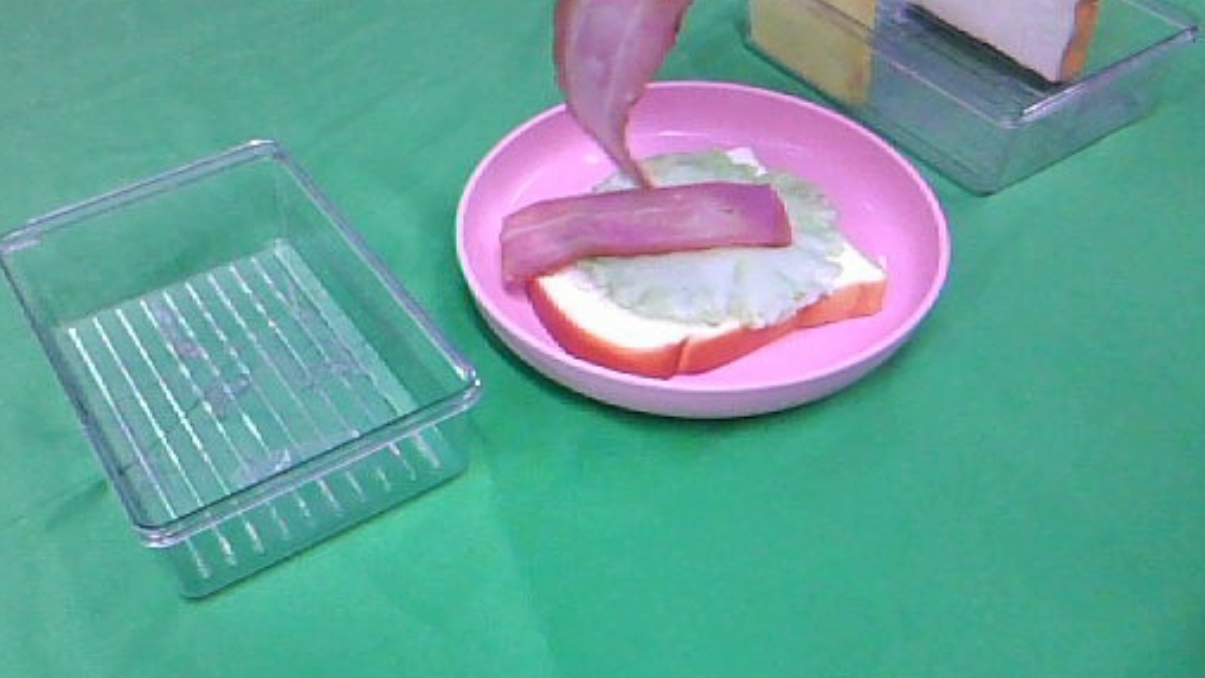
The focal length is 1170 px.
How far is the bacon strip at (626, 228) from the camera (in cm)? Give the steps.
Physical size ≈ 12.4 cm
Edge pixels: (501, 248), (783, 204)
Apparent size = sqrt((783 - 501)^2 + (248 - 204)^2) = 285 px
Depth = focal length * physical size / apparent size = 1170 * 12.4 / 285 = 50.9 cm
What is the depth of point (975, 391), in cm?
48.2
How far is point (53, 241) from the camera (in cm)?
50.6
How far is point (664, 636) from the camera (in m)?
0.413
